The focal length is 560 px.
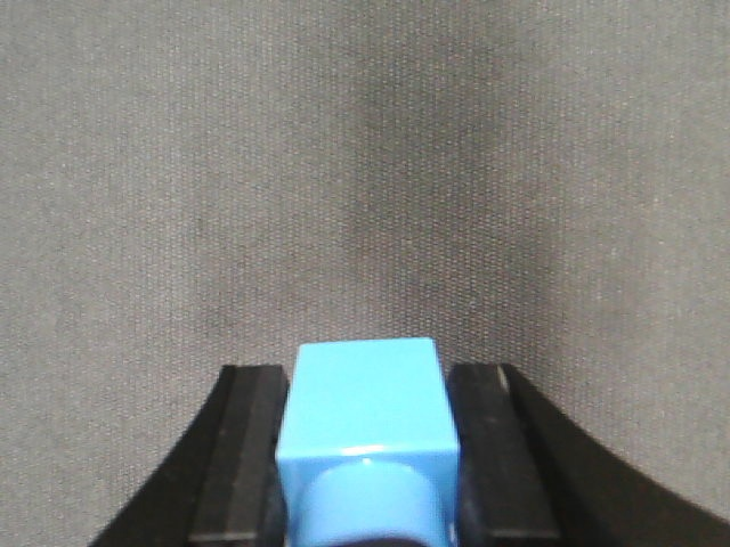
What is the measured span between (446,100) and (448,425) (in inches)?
5.67

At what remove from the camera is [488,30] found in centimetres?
20.1

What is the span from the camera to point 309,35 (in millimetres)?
190

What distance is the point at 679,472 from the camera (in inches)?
8.09

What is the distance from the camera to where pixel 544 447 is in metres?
0.088

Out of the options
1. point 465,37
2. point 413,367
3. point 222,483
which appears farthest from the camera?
point 465,37

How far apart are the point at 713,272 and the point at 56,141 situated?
231 mm

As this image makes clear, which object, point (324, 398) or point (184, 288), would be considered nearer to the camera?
point (324, 398)

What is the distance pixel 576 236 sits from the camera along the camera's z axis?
205 millimetres

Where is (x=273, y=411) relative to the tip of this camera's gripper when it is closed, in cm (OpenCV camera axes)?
(-1.6, -0.4, -2.4)

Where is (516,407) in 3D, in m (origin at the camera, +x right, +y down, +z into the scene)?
(0.027, 0.027, 0.100)

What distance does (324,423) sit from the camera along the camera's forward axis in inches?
3.58

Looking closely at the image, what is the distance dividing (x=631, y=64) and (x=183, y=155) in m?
0.159

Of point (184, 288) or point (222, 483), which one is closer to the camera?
point (222, 483)

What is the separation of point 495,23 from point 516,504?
16.6 centimetres

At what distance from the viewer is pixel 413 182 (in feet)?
0.681

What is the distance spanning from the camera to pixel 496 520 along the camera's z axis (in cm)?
8.9

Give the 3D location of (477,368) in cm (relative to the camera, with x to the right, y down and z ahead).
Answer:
(2.2, 2.2, 11.4)

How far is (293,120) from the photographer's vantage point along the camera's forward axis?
0.192m

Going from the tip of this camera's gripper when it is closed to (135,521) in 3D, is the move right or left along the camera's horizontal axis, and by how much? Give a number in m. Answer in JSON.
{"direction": "left", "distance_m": 0.028}

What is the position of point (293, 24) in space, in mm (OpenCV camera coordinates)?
(-24, -78, 190)

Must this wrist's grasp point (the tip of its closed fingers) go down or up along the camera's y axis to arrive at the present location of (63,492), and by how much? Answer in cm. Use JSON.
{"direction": "down", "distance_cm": 5.1}

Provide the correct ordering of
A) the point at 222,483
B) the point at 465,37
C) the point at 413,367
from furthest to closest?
1. the point at 465,37
2. the point at 413,367
3. the point at 222,483

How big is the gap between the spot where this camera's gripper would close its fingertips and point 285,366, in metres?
0.093

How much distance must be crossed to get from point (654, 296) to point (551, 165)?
5.8cm

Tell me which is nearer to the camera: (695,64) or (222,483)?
(222,483)

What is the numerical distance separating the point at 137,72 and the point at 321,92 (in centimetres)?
6.2
